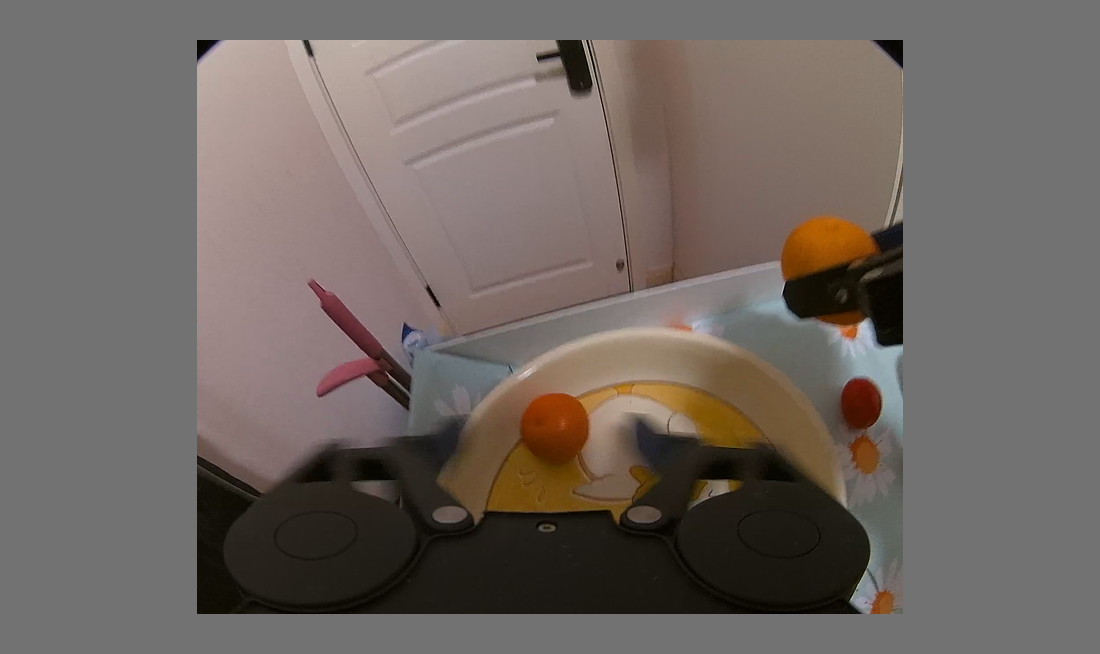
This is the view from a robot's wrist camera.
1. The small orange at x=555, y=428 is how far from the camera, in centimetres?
16.2 cm
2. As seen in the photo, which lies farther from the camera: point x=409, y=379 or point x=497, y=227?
point x=497, y=227
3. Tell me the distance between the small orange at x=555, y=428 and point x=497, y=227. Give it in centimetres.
103.0 cm
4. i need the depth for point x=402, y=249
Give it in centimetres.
106.7 cm
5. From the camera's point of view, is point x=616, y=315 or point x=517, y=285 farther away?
point x=517, y=285
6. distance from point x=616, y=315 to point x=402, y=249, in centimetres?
107.7 cm
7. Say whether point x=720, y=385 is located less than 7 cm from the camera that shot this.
no
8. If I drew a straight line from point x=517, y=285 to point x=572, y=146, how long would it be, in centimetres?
57.9 cm
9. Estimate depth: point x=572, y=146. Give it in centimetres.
88.6 cm
